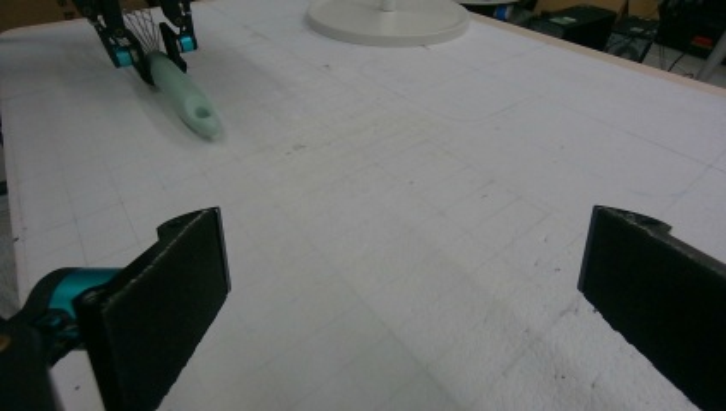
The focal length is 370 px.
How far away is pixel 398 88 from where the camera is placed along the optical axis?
333 mm

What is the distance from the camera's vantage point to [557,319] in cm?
16.3

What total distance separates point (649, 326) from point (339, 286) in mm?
123

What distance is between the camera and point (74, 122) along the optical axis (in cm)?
28.2

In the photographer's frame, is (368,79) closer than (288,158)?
No

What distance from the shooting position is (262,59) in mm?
381

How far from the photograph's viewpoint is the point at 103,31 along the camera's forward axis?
0.908 ft

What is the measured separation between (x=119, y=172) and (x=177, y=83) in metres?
0.086

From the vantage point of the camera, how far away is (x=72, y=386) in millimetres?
136

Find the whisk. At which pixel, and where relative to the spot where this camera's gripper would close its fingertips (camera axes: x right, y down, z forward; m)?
(184,98), offset (-0.137, -0.083, 0.153)

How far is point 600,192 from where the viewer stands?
22.9 centimetres

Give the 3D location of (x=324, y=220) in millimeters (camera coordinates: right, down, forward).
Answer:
(-21, 8, 208)

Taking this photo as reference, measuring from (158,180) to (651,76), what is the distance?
17.53 inches

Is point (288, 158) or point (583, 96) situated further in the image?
point (583, 96)

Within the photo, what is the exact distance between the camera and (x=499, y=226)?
206 millimetres

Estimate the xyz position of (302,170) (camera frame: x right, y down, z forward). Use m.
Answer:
(-0.039, -0.022, 0.241)

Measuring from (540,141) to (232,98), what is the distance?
249 mm
